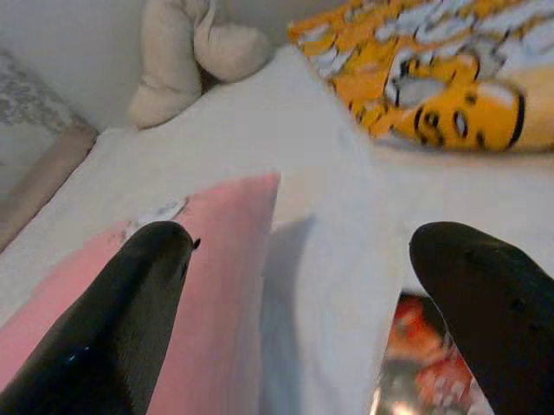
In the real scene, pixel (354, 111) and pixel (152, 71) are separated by 707 mm, point to point.
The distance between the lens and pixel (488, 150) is 359 mm.
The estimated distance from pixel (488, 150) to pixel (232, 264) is 286 mm.
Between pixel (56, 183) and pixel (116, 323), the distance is 1147 mm.
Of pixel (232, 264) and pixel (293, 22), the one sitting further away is pixel (293, 22).
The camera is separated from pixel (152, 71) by 1013 mm.
